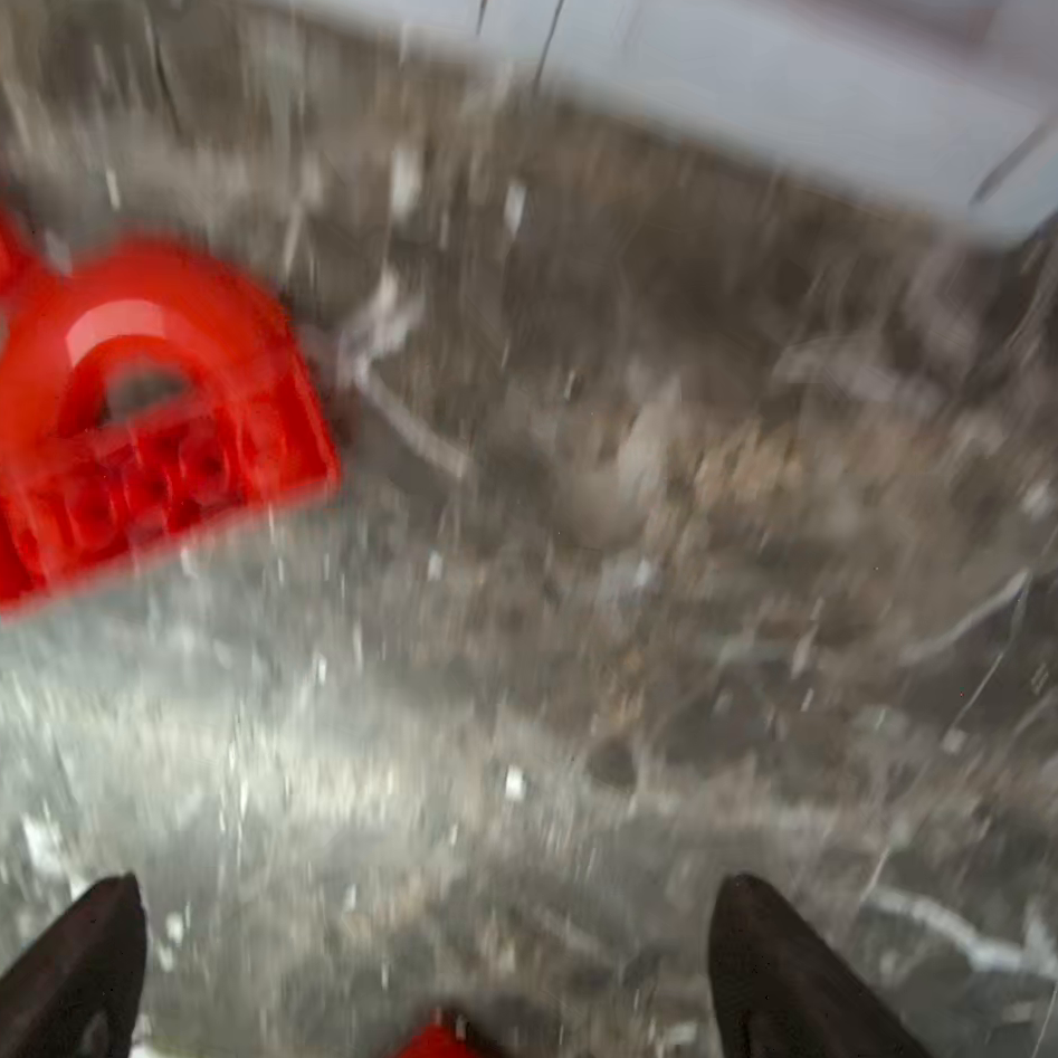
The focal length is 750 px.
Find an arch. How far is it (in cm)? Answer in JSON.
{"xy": [148, 407], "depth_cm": 21.3}
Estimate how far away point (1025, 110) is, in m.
0.158
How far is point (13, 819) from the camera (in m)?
0.232
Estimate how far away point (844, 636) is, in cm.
22.1
